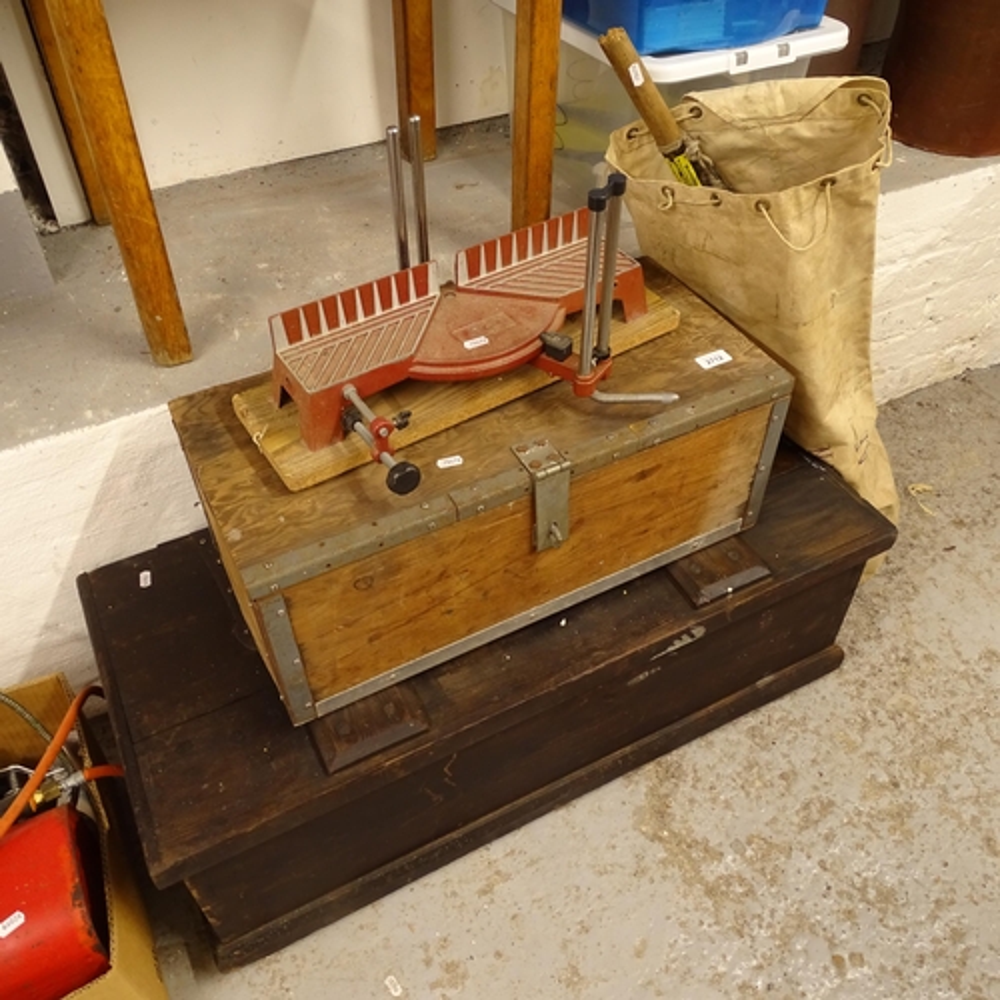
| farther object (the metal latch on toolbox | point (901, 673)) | point (901, 673) |
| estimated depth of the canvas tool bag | 174 centimetres |
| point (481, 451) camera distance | 162 centimetres |
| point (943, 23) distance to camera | 226 centimetres |
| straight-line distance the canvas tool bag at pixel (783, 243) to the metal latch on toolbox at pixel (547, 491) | 44 centimetres |
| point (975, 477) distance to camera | 246 centimetres |
